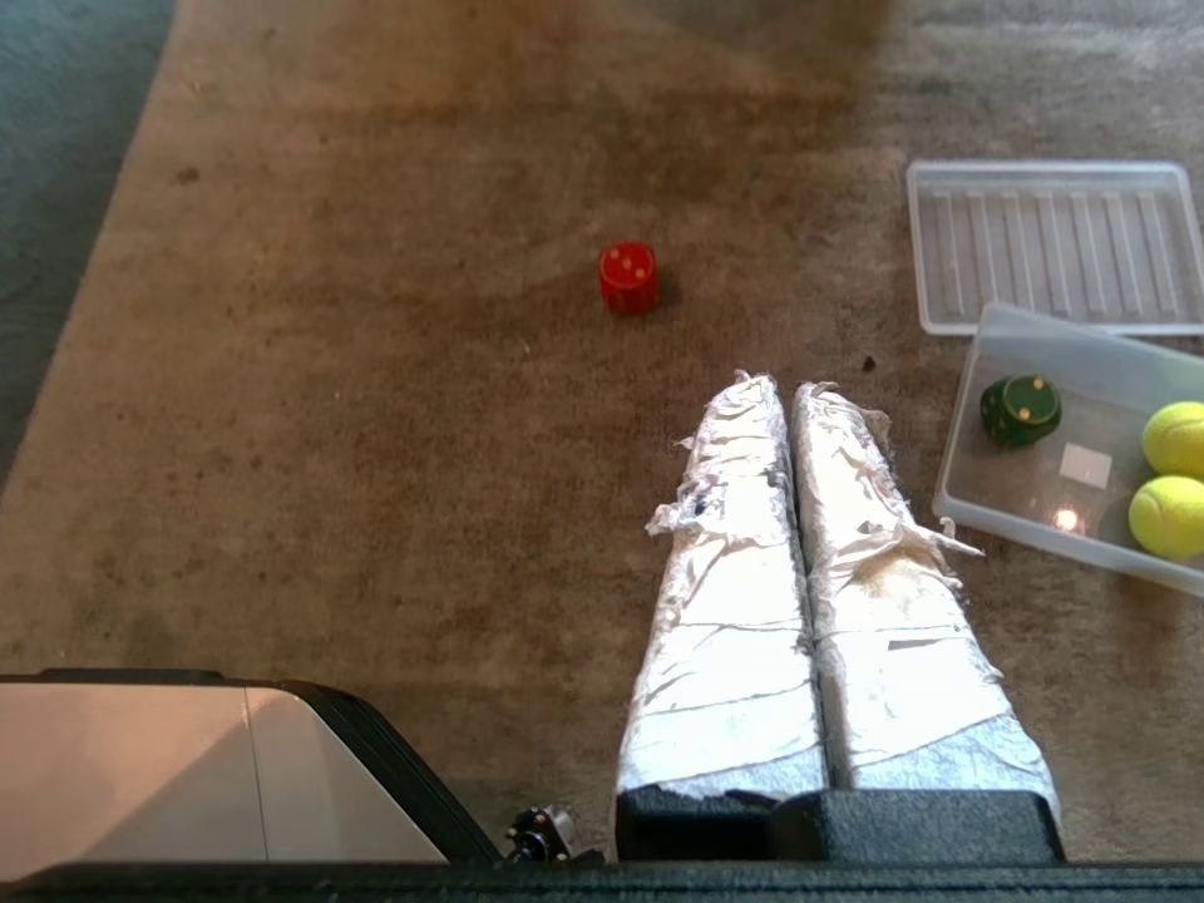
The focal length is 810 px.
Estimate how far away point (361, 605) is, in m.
0.663
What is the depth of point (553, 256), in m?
0.761
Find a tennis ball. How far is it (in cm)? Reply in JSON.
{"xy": [1178, 518], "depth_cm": 62.2}
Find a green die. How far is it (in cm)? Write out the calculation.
Position in the image: (1021, 409)
Edges: (981, 415), (1060, 407)
Span in the image = √((1060 - 981)² + (415 - 407)²) = 79 px
Real span ≈ 6.2 cm
Distance from the camera = focal length × real span / span in the image = 810 × 6.2 / 79 = 63.6 cm
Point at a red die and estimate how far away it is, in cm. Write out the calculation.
Position in the image: (626, 258)
Edges: (625, 243), (632, 314)
Span in the image = √((632 - 625)² + (314 - 243)²) = 71 px
Real span ≈ 6.2 cm
Distance from the camera = focal length × real span / span in the image = 810 × 6.2 / 71 = 70.7 cm
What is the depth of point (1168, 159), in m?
0.790
